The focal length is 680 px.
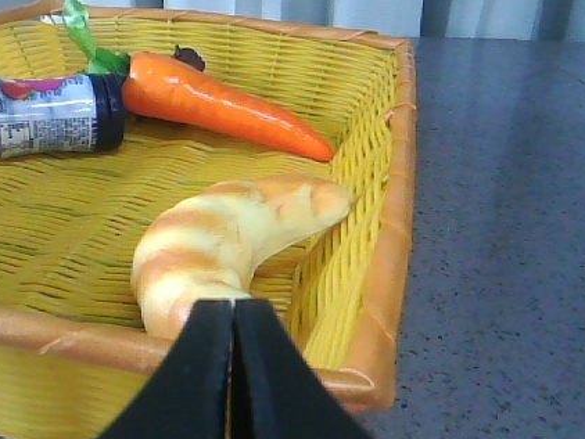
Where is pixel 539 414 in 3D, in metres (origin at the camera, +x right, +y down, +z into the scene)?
(0.090, 0.071, 0.265)

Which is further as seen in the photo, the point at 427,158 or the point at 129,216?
the point at 427,158

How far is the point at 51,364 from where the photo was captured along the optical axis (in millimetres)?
180

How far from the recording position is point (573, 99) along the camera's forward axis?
1.958 feet

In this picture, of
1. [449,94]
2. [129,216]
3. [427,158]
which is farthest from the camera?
[449,94]

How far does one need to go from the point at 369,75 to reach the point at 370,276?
0.309 meters

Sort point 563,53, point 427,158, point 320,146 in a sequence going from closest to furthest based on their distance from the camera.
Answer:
1. point 320,146
2. point 427,158
3. point 563,53

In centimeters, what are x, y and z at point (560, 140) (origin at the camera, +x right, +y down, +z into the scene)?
(19.1, -5.7, 51.0)

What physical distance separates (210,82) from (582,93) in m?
0.353

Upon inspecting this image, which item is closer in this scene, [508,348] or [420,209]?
[508,348]

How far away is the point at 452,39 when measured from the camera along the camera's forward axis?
0.756 meters

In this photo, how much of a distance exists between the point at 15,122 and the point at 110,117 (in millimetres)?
54

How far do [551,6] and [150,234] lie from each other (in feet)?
2.180

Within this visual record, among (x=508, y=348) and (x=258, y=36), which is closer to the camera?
(x=508, y=348)

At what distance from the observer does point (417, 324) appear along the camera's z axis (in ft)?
1.003

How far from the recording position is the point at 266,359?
9.2 cm

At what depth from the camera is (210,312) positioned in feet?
0.346

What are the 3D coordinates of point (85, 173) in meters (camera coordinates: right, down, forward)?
(-0.122, -0.027, 0.393)

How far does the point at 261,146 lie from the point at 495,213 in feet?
0.485

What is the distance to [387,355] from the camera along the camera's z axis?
0.172 metres

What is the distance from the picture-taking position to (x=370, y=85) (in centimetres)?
48.8

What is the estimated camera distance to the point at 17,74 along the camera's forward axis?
0.454m
